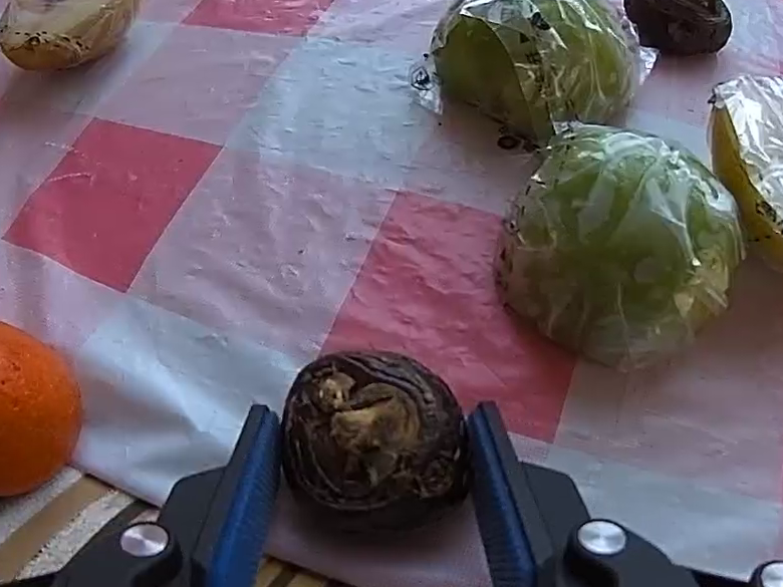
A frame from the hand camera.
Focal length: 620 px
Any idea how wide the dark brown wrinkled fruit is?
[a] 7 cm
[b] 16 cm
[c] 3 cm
c
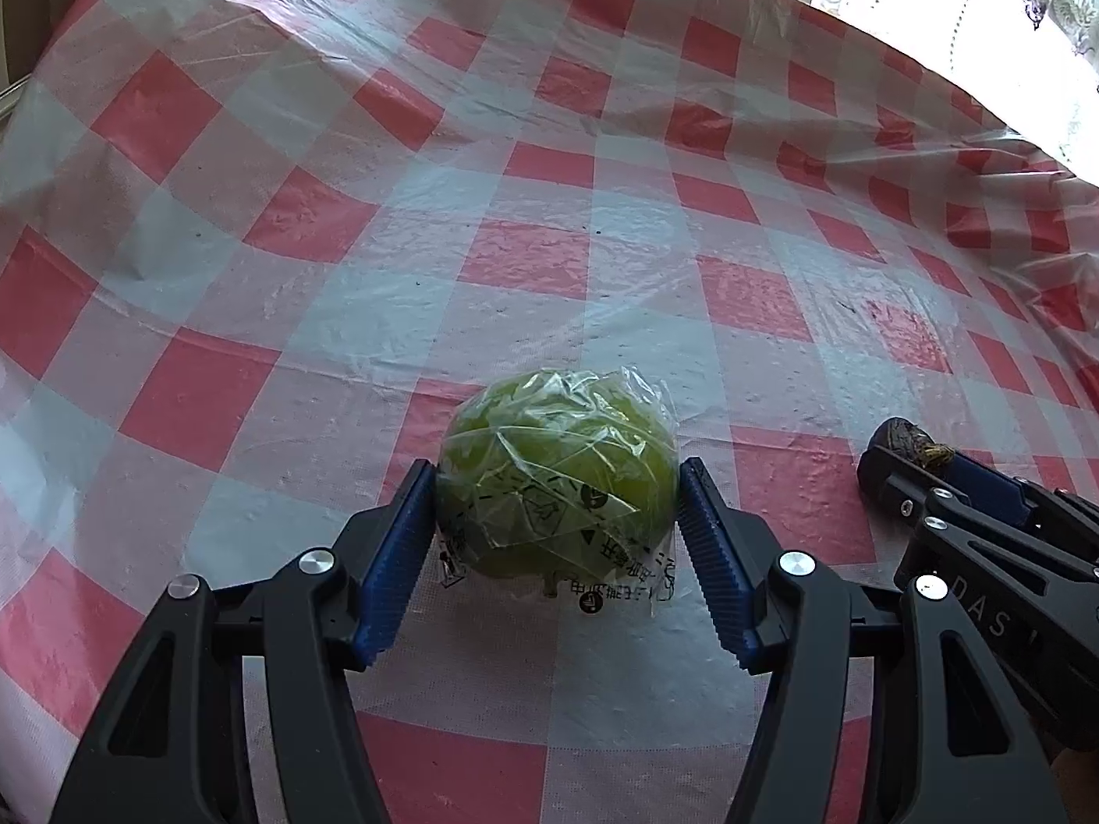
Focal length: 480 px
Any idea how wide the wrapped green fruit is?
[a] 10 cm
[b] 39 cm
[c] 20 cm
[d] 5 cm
d
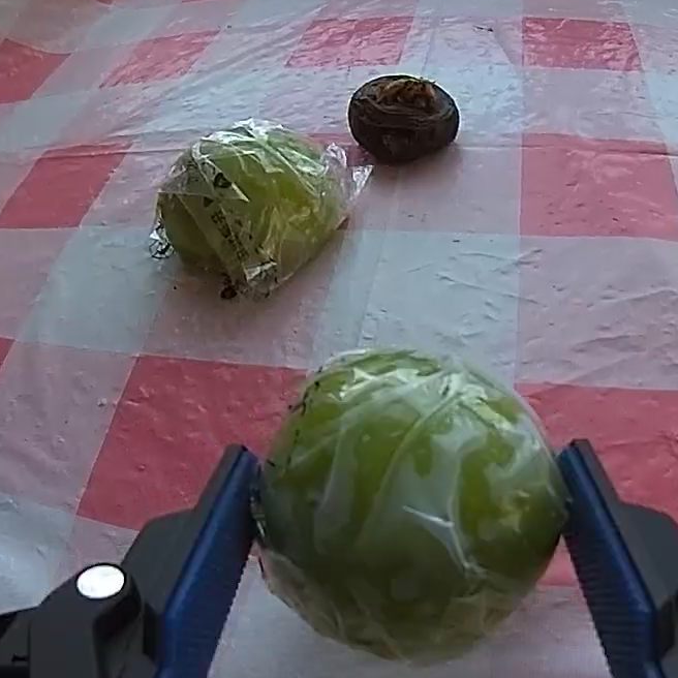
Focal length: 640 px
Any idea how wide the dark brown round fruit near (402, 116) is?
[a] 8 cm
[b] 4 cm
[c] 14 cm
b
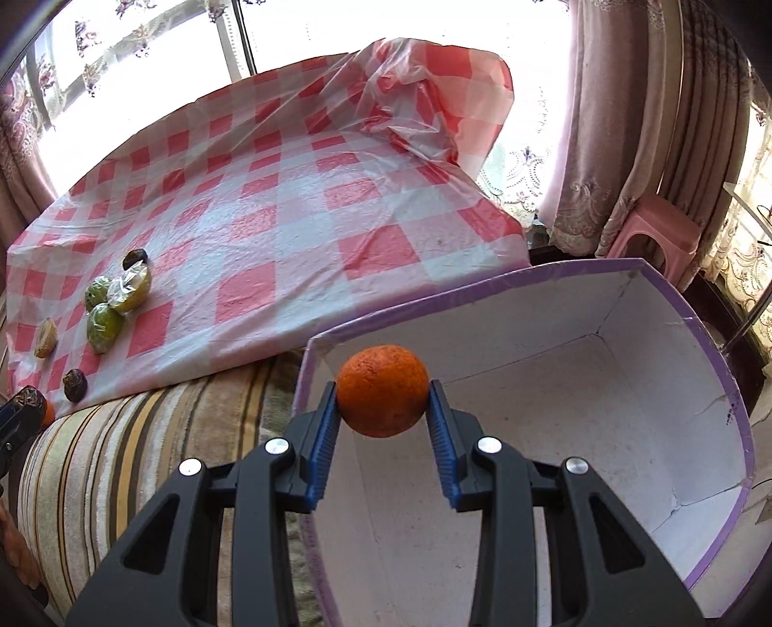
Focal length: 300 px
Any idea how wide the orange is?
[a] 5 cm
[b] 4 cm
b
